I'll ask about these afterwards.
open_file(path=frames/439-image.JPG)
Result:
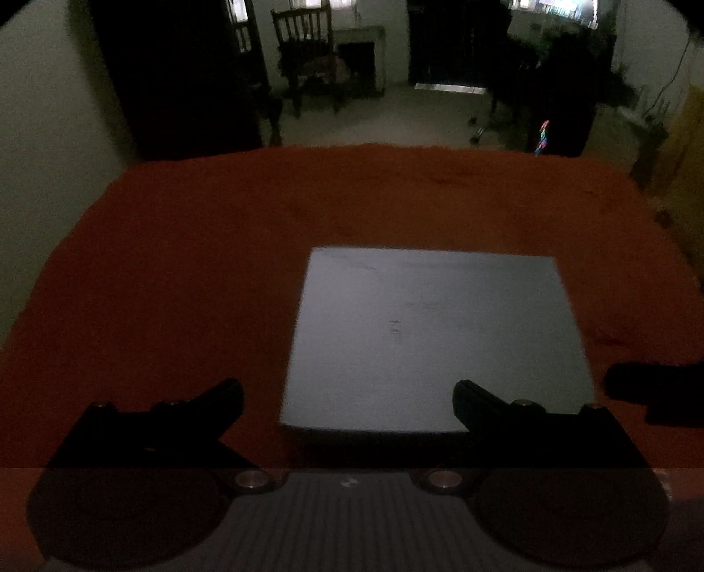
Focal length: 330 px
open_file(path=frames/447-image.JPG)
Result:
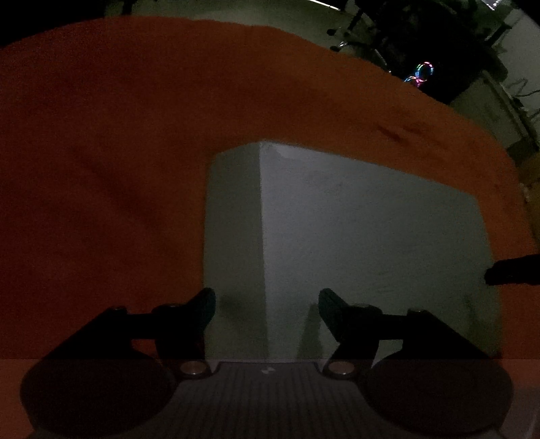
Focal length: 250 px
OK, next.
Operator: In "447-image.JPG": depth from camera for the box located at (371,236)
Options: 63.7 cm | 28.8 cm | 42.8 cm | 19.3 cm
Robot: 19.3 cm
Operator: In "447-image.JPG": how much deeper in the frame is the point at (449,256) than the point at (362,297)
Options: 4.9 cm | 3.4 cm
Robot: 4.9 cm
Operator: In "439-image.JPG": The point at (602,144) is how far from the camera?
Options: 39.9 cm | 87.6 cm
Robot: 87.6 cm
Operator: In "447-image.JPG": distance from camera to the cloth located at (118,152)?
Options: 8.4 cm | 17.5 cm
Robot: 17.5 cm
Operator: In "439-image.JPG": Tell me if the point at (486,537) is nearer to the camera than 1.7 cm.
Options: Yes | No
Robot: No
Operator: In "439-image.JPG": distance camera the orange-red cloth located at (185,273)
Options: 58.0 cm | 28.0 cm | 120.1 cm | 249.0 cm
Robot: 58.0 cm
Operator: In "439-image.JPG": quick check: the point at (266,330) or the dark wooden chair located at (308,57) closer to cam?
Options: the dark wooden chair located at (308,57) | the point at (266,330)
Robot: the point at (266,330)
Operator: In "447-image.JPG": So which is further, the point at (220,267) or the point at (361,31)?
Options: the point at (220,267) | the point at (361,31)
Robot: the point at (361,31)
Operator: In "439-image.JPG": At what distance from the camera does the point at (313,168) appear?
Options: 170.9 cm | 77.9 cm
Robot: 77.9 cm
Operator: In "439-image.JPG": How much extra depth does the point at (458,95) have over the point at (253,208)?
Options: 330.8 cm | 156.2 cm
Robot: 156.2 cm
